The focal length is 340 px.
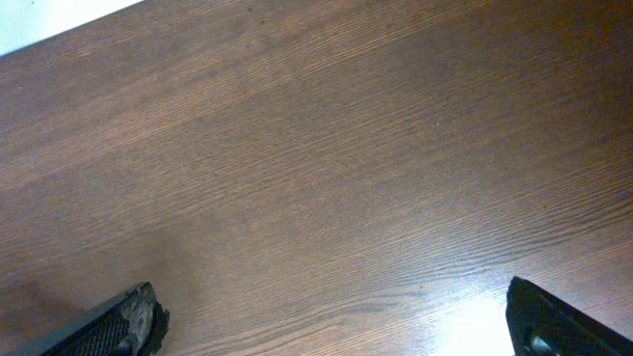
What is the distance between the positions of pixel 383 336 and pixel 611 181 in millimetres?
304

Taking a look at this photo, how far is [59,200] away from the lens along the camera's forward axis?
389 mm

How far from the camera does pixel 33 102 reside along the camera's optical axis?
15.54 inches

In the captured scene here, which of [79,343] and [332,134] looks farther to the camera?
[332,134]

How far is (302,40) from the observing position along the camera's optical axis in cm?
38.2

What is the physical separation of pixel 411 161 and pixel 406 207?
0.051 m

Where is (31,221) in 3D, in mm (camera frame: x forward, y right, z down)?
(389, -330, 50)

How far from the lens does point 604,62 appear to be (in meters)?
0.368

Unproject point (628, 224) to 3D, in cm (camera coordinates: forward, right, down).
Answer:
(36.2, 34.1, 5.1)

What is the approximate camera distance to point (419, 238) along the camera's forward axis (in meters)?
0.370

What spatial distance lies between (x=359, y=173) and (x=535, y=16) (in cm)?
26.6

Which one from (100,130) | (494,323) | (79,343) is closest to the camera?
(79,343)

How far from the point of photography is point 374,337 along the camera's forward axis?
0.370 metres

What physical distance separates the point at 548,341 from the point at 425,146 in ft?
1.026

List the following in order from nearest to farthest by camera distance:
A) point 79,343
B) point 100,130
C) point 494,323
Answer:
point 79,343, point 494,323, point 100,130

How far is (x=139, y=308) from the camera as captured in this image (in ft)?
0.280

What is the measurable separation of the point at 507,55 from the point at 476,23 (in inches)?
1.98

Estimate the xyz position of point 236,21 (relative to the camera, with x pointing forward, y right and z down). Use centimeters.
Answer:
(38.7, -9.2, -18.1)

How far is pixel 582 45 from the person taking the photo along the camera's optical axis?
36.9 cm

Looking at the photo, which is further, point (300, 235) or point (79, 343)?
point (300, 235)

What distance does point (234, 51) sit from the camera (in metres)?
0.386

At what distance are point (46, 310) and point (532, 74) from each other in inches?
24.11

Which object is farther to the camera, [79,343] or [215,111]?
[215,111]
